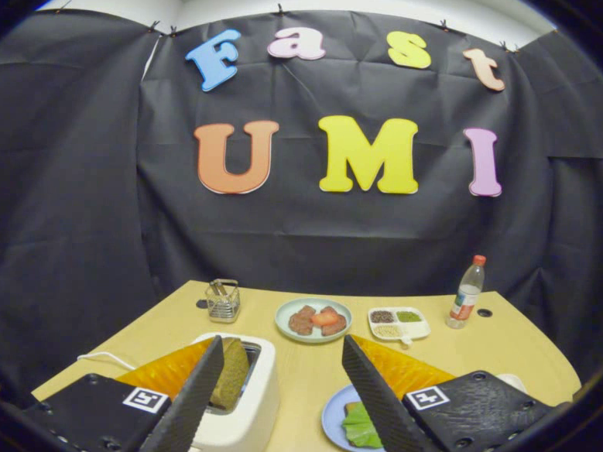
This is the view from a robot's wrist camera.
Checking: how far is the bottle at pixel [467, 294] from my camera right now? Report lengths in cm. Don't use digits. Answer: fifty-one centimetres
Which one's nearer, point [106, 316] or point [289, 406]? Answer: point [289, 406]
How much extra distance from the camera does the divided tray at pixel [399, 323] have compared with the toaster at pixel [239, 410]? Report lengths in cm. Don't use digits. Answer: forty centimetres
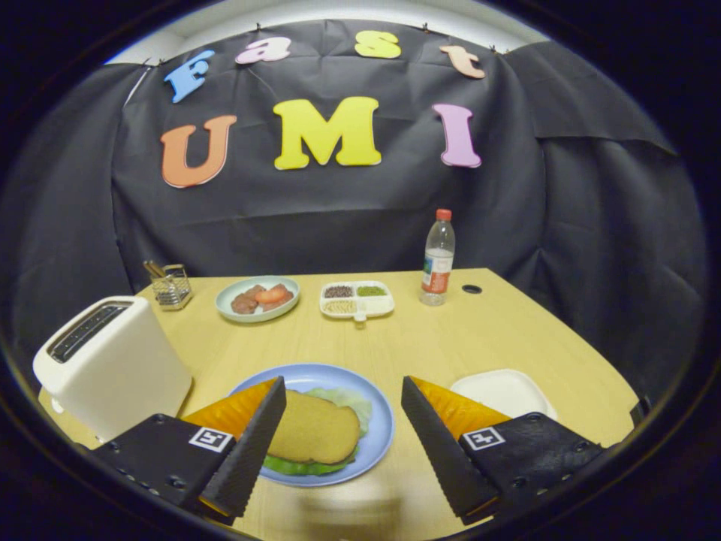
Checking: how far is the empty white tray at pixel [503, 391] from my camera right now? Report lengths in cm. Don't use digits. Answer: twenty-five centimetres
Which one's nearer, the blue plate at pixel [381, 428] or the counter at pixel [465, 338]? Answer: the blue plate
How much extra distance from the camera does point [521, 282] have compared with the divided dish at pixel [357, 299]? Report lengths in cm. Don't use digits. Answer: thirty-seven centimetres
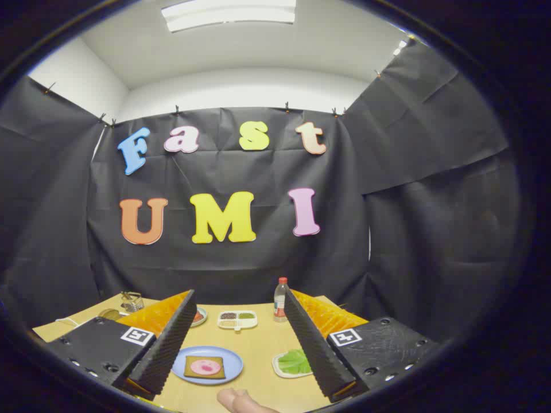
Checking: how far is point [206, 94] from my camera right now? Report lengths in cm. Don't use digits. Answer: one hundred sixteen centimetres
